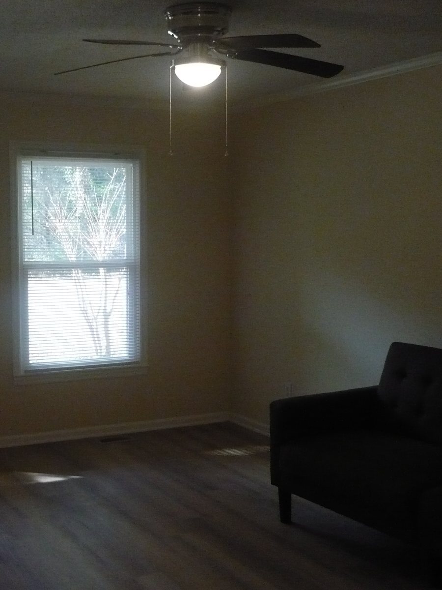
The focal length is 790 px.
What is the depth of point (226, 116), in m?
3.39
